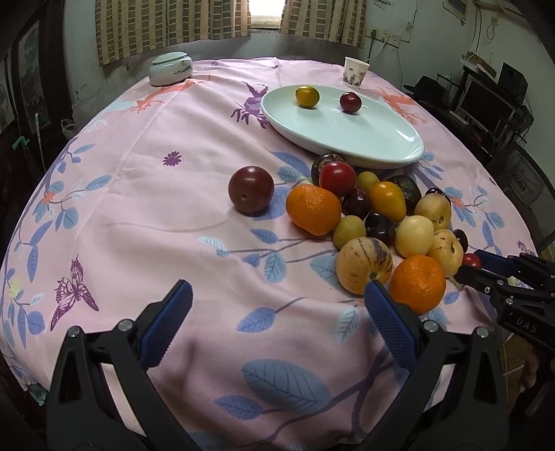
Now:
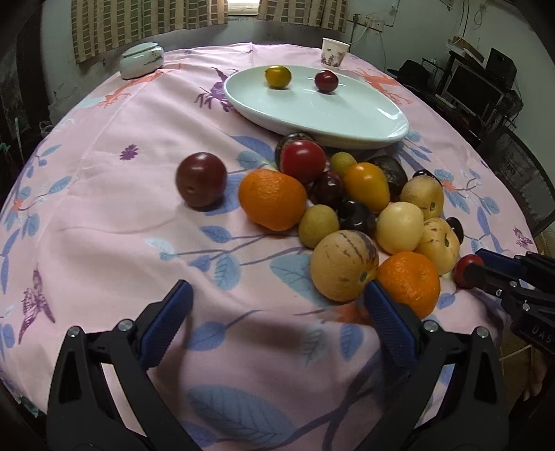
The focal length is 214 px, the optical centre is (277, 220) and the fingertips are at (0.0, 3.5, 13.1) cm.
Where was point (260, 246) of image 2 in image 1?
[302, 247]
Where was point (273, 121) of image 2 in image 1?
[309, 141]
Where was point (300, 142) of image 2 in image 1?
[335, 163]
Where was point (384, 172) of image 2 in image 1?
[402, 190]
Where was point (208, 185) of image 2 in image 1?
[259, 194]
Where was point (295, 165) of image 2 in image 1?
[332, 182]
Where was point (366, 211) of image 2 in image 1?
[388, 222]
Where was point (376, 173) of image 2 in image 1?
[395, 191]
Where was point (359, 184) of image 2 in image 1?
[382, 199]
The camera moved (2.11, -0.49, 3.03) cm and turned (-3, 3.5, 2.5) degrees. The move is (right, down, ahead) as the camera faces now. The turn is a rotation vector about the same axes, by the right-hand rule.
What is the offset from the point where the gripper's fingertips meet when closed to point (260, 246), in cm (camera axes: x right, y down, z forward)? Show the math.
Match in image 1: (302, 247)
Lens distortion: small
Without the rotation = (302, 247) rotated by (3, -3.5, -2.5) degrees = (290, 235)
Shift in x = 290 - 260 = 30 px
Pixels from centre = 290 - 277 = 13 px
Depth = (focal length * move right - pixels from centre * move ahead) / shift = (214 * 2.11 - 13 * 3.03) / 30 = (451.54 - 39.39) / 30 = 412.15 / 30 = 13.7 cm
Right of the camera = (x - centre x) * depth / focal length = (260 - 277) * 13.7 / 214 = -1.1 cm
Down from the camera = (y - centre y) * depth / focal length = (246 - 220) * 13.7 / 214 = 1.7 cm
From the fingertips = (right, down, depth) - fingertips = (-1.1, 1.7, 13.7) - (0.0, 3.5, 13.1) = (-1.1, -1.8, 0.6) cm
Would closing now pinch that exact spot? maybe
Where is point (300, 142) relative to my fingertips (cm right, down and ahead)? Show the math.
Match in image 1: (335, 163)
Lens distortion: too large to triangulate
Depth: about 14.5 cm
Right of the camera: about 1.6 cm
Down from the camera: about -5.6 cm
From the fingertips = (right, down, depth) - fingertips = (1.6, -5.6, 14.5) - (0.0, 3.5, 13.1) = (1.6, -9.1, 1.4) cm
Would closing now pinch that exact spot? no
